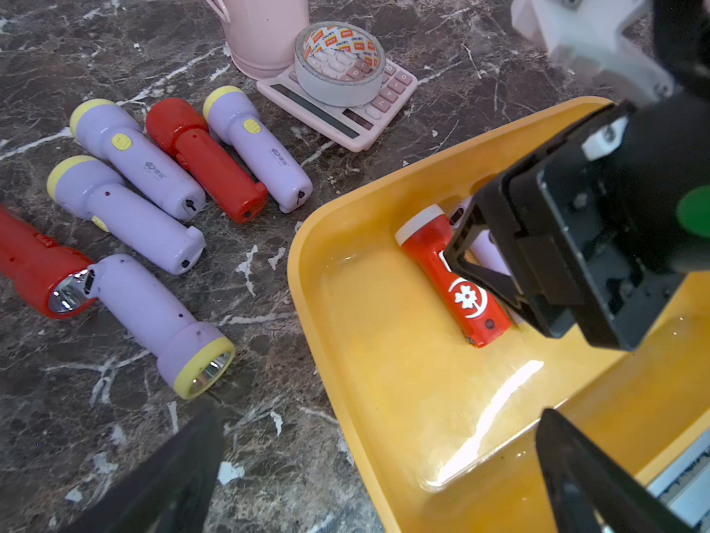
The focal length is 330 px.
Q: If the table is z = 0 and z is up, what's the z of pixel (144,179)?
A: approximately 1.4 in
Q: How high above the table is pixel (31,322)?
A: approximately 0.0 in
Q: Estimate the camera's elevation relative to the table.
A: approximately 11.7 in
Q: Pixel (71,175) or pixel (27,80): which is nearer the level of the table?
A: pixel (27,80)
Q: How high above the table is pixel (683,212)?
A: approximately 8.7 in
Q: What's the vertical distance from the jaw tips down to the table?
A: approximately 7.5 in
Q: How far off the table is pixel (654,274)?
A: approximately 7.7 in
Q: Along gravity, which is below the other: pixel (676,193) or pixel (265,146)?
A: pixel (265,146)
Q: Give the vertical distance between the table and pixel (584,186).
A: approximately 8.1 in
